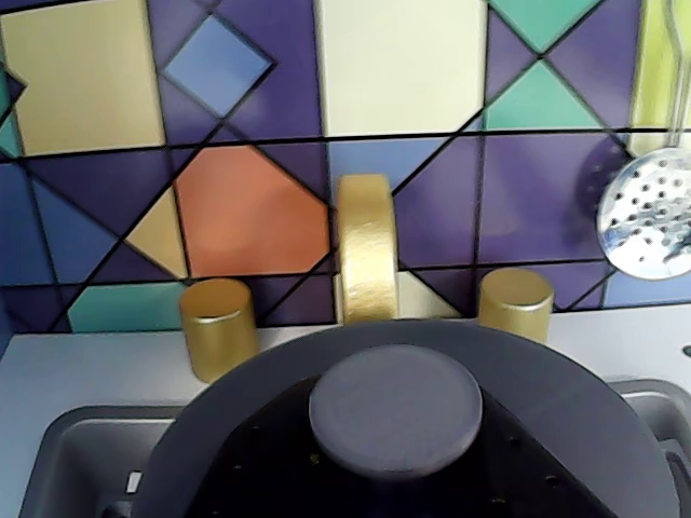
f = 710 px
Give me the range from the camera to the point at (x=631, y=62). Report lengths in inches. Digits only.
9.6
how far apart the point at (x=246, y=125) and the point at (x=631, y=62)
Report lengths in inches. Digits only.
5.5
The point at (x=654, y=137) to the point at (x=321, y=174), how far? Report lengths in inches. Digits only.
5.0
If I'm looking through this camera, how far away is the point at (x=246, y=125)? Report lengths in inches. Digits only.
10.0
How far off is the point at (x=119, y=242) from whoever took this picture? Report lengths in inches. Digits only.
10.9
